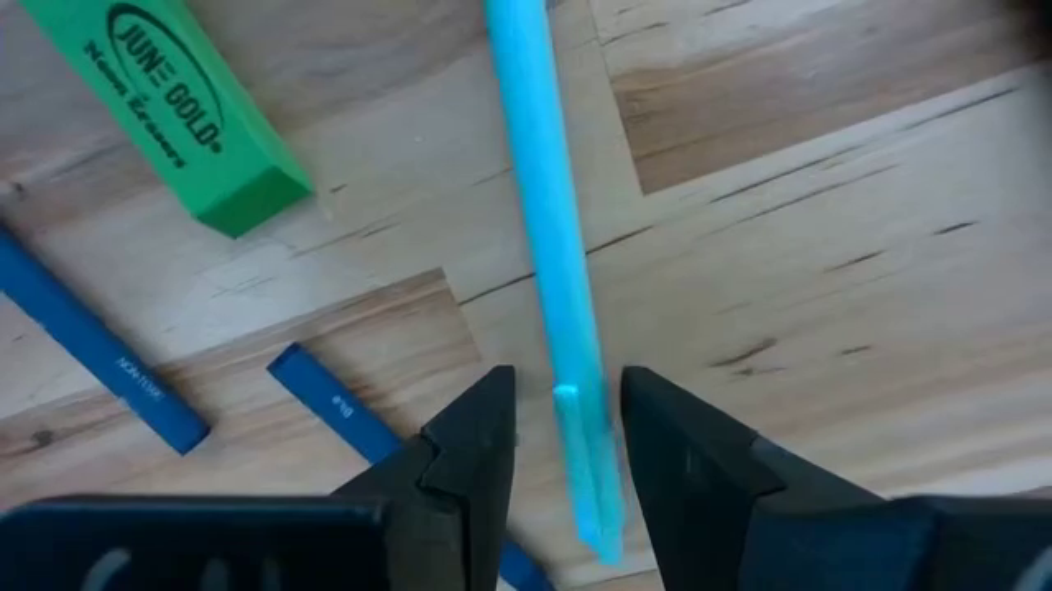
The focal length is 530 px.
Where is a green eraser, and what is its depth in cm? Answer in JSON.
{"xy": [165, 107], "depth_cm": 8.7}
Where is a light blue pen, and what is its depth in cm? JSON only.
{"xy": [551, 247], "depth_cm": 9.3}
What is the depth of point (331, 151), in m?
0.09
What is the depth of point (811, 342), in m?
0.10
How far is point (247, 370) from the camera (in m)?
0.11
